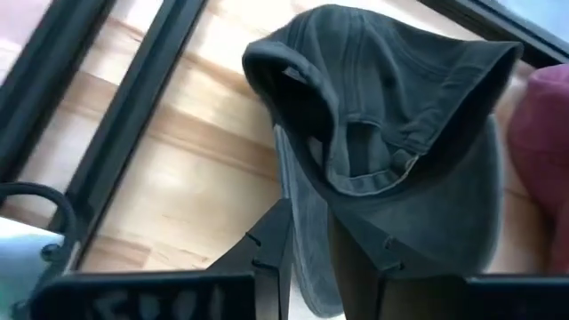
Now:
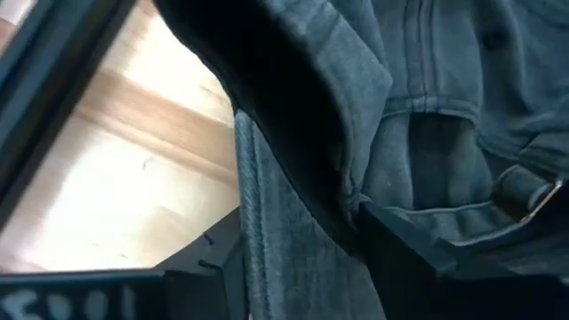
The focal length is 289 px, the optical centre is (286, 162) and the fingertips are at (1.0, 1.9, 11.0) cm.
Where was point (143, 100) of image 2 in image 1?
[192, 124]
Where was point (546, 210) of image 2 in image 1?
[413, 170]
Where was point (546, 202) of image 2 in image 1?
[412, 167]
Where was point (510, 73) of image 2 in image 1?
[398, 100]
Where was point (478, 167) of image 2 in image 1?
[383, 151]
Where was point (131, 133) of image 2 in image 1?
[186, 145]
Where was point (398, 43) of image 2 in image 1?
[339, 84]
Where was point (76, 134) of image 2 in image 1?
[148, 148]
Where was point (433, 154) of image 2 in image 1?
[359, 144]
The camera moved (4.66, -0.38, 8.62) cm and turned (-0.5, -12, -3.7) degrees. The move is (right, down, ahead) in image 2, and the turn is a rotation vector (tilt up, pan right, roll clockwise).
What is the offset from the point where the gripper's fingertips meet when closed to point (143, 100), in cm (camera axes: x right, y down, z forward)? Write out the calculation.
Same point in image 1: (192, 124)
Lens distortion: small
Corrected for the turn = (192, 124) rotated by (0.5, 12, 3.7) degrees = (258, 119)
Disparity in x = 258 − 143 = 115 px
Pixels from centre = 258 − 286 = -28 px
Depth = (focal length × move right − pixels from centre × move ahead) / disparity = (289 × 4.66 − (-28) × 8.62) / 115 = (1346.74 − (-241.36)) / 115 = 1588.1 / 115 = 13.8 cm
Right of the camera = (x − centre x) × depth / focal length = (143 − 286) × 13.8 / 289 = -6.8 cm
Down from the camera = (y − centre y) × depth / focal length = (100 − 162) × 13.8 / 289 = -3.0 cm
Offset = (right, down, depth) − fingertips = (-6.8, -3.0, 13.8) − (1.0, 1.9, 11.0) = (-7.8, -4.9, 2.8) cm
Would the fingertips close on that exact spot? no
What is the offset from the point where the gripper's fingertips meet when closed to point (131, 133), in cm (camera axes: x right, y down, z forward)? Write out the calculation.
Same point in image 1: (186, 145)
Lens distortion: small
Corrected for the turn = (186, 145) rotated by (0.5, 12, 3.7) degrees = (251, 139)
Disparity in x = 251 − 131 = 120 px
Pixels from centre = 251 − 286 = -35 px
Depth = (focal length × move right − pixels from centre × move ahead) / disparity = (289 × 4.66 − (-35) × 8.62) / 120 = (1346.74 − (-301.7)) / 120 = 1648.44 / 120 = 13.7 cm
Right of the camera = (x − centre x) × depth / focal length = (131 − 286) × 13.7 / 289 = -7.3 cm
Down from the camera = (y − centre y) × depth / focal length = (133 − 162) × 13.7 / 289 = -1.4 cm
Offset = (right, down, depth) − fingertips = (-7.3, -1.4, 13.7) − (1.0, 1.9, 11.0) = (-8.3, -3.3, 2.7) cm
Would the fingertips close on that exact spot? no
